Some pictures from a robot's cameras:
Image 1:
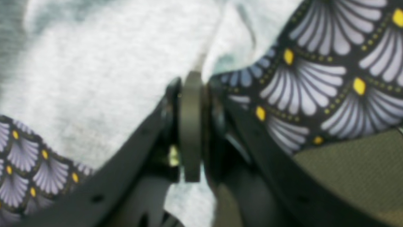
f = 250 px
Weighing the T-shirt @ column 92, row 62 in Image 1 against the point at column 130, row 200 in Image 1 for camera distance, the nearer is the point at column 130, row 200 in Image 1.
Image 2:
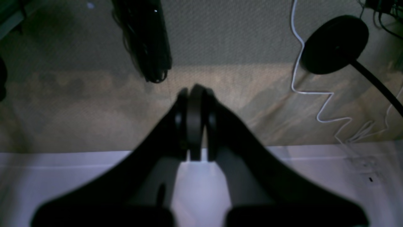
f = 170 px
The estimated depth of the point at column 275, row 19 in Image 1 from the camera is 0.099 m.
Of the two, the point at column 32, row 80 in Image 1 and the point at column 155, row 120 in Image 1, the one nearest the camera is the point at column 155, row 120 in Image 1.
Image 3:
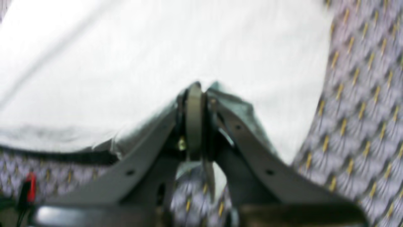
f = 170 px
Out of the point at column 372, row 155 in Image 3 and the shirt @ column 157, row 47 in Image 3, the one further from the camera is the shirt @ column 157, row 47 in Image 3.
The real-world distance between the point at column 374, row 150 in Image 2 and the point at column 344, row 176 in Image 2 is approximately 0.167 m.
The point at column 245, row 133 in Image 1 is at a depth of 0.081 m.
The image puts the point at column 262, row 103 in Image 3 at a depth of 0.214 m.
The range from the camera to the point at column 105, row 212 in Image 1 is 0.054 m.
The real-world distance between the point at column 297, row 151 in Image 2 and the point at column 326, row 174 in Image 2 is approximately 0.107 m.
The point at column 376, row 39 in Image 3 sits 0.206 m from the camera.
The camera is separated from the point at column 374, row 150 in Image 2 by 0.587 m.
